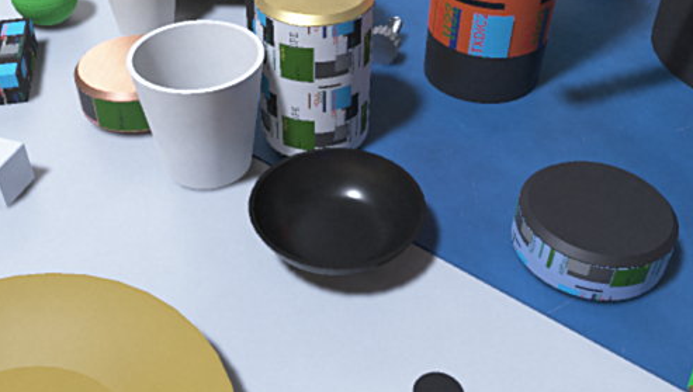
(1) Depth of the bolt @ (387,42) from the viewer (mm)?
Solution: Approximately 577 millimetres
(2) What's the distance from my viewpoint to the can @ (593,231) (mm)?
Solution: Approximately 411 millimetres
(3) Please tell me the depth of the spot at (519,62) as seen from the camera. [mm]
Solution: Approximately 537 millimetres
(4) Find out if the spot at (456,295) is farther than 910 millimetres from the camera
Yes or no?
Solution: No
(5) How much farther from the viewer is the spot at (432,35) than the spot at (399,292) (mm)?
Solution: Approximately 128 millimetres
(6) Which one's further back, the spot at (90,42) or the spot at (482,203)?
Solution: The spot at (90,42)
